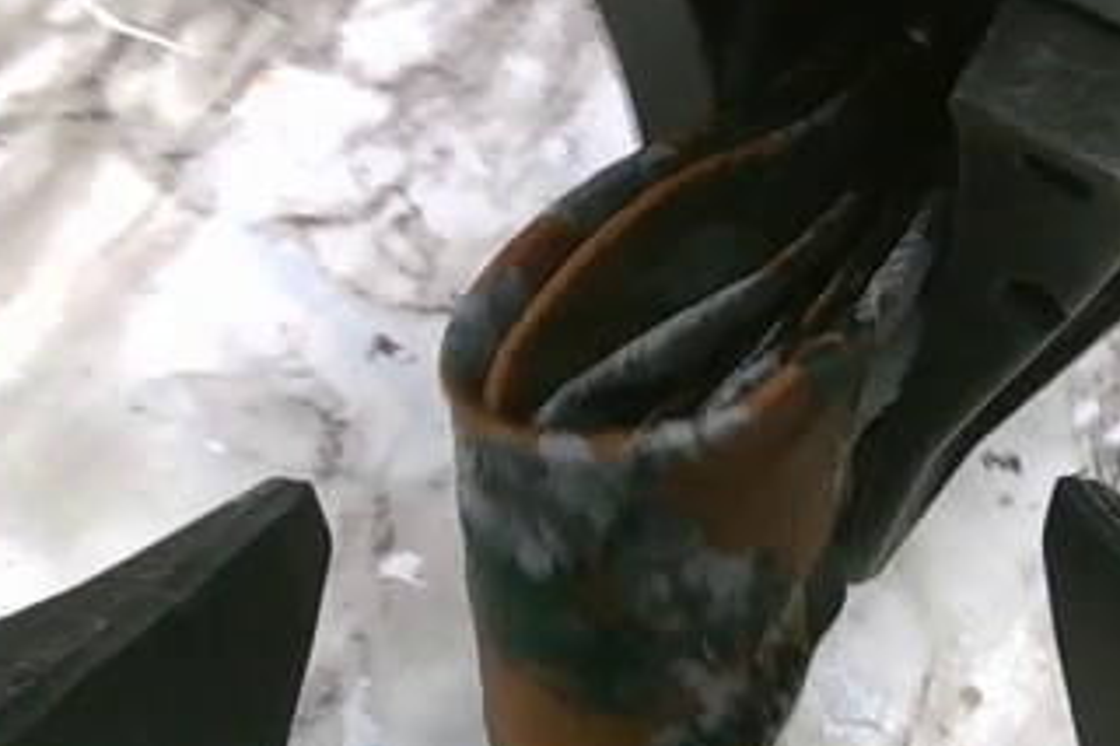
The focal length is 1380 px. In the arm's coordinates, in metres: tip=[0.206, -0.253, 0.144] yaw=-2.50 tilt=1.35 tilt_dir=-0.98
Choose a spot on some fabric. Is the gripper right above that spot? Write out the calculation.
Fabric: at (670, 365)
Spot straight below the gripper: (684, 512)
Gap right in the image: about -0.001 m
Gap up in the image: about 0.021 m
Image right, in the arm's axes = (cos(yaw), sin(yaw)) = (cos(-2.50), sin(-2.50)) = (-0.801, -0.598)
Image up, in the arm's axes = (-sin(yaw), cos(yaw)) = (0.598, -0.801)
Move = gap right * image right + gap up * image up = -0.001 * (-0.801, -0.598) + 0.021 * (0.598, -0.801) = (0.013, -0.016) m
Goal = tip + move = (0.206, -0.253) + (0.013, -0.016) = (0.219, -0.269) m
Distance to move = sqrt(0.013^2 + (-0.016)^2) = 0.021 m
Lined up (within 0.02 m)? 0.021 >= 0.02, so no
